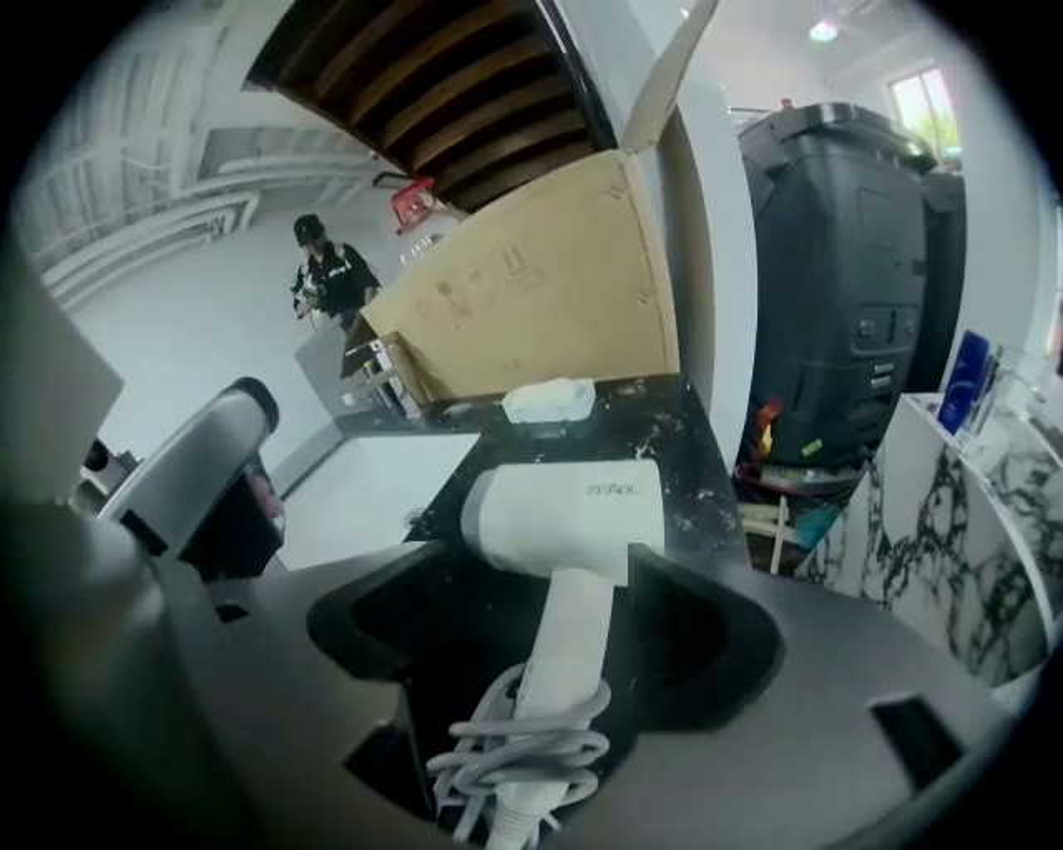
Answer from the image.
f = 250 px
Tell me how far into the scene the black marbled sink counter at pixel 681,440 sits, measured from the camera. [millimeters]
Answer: 229
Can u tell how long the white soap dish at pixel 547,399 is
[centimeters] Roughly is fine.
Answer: 13
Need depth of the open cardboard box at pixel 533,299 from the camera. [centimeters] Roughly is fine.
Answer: 32
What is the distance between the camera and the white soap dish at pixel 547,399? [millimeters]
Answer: 329
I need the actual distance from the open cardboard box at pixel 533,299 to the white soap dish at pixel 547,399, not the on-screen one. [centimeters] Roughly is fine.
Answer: 14
